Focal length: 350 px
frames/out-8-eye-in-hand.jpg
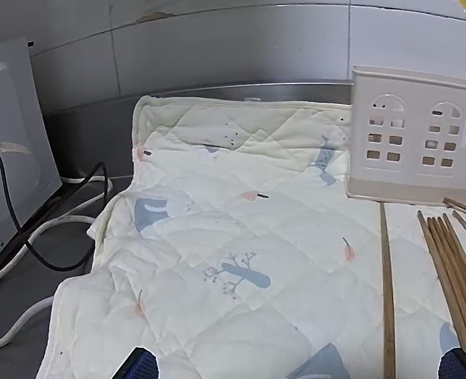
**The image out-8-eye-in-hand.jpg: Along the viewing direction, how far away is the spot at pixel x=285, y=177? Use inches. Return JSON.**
{"answer_in": 17.3}

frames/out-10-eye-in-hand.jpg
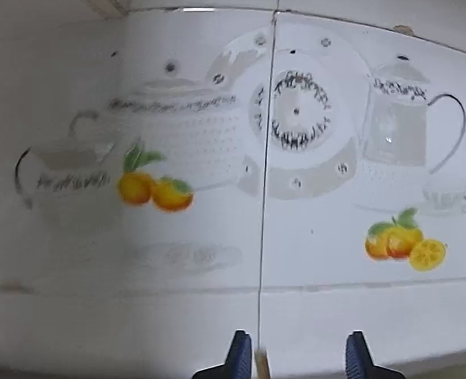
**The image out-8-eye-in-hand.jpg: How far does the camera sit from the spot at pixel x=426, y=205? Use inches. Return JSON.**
{"answer_in": 13.9}

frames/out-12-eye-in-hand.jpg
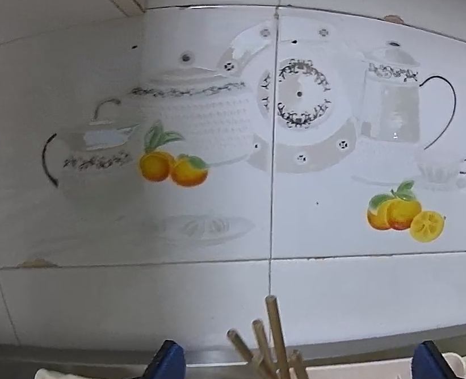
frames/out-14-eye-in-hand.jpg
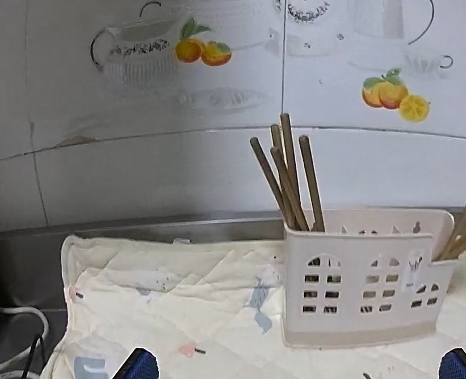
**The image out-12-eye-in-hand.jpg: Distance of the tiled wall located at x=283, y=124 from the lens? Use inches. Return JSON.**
{"answer_in": 12.7}

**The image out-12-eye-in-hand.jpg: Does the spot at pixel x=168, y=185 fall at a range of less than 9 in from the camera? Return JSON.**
{"answer": false}

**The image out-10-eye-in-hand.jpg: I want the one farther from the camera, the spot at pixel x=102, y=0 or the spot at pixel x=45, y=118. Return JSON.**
{"answer": "spot at pixel x=45, y=118"}

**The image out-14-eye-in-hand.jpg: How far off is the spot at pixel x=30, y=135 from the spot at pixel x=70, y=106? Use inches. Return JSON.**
{"answer_in": 2.9}

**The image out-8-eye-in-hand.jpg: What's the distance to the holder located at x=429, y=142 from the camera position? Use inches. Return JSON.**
{"answer_in": 12.8}

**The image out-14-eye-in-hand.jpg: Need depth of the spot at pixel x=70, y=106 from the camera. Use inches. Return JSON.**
{"answer_in": 16.1}

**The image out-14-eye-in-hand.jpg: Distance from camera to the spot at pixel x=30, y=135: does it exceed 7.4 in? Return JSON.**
{"answer": true}

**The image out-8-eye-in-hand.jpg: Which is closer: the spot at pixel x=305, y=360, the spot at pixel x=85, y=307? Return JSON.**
{"answer": "spot at pixel x=305, y=360"}

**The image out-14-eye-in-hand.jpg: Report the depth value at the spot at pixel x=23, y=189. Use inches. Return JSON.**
{"answer_in": 17.2}

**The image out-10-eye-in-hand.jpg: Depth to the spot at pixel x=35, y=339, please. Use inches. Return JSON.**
{"answer_in": 12.7}

